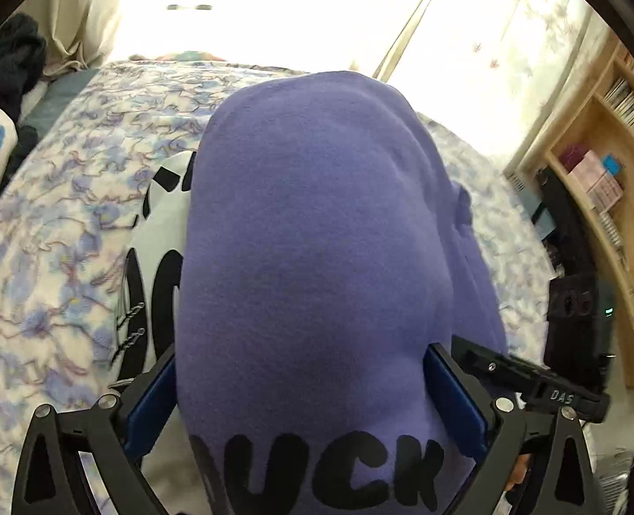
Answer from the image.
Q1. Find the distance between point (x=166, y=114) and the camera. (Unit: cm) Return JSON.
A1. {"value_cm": 43.0}

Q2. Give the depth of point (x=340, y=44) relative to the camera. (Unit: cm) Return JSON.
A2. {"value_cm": 69.5}

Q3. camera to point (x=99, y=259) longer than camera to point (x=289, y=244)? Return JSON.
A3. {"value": true}

